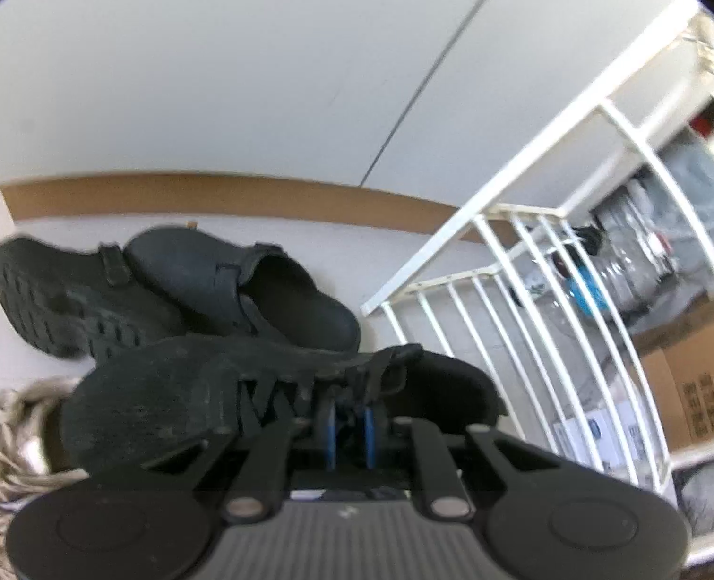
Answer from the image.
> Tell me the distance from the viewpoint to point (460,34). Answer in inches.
I'd say 9.5 inches.
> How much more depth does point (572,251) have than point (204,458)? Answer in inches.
It's 17.1 inches deeper.
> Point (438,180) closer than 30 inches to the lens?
Yes
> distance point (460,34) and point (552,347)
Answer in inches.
Around 11.0 inches, point to point.
